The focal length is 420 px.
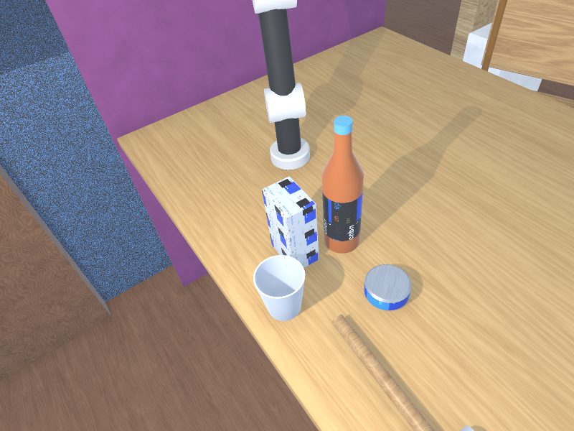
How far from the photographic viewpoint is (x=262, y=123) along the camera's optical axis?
121.8 cm

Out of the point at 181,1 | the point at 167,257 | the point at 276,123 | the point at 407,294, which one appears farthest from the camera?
the point at 167,257

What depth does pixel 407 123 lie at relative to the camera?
1.159m

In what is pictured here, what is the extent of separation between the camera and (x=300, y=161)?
1.053 m

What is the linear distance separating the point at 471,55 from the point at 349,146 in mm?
1681

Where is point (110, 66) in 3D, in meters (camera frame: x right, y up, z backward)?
(-0.465, 0.393, -1.108)

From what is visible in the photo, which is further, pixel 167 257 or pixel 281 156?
pixel 167 257

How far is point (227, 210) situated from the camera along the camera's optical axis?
3.246ft

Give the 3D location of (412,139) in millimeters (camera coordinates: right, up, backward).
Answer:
(333, 200, -1108)

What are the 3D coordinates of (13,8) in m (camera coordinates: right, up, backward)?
(-0.937, 0.706, -1.436)

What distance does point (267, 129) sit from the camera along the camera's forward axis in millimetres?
1197

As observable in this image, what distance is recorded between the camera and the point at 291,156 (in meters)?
1.049

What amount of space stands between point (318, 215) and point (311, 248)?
142 mm

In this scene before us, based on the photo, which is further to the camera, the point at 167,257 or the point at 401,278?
the point at 167,257

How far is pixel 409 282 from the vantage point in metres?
0.772

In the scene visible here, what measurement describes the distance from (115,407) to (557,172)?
60.44 inches

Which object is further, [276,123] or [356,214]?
[276,123]

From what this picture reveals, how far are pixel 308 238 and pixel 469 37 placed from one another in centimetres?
170.7

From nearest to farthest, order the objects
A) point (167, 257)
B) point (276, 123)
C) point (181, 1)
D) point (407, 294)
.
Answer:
point (407, 294) < point (276, 123) < point (181, 1) < point (167, 257)

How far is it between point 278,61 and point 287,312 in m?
0.528

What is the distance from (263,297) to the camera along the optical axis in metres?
0.714

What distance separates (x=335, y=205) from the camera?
0.774m

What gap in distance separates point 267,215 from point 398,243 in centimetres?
28.2
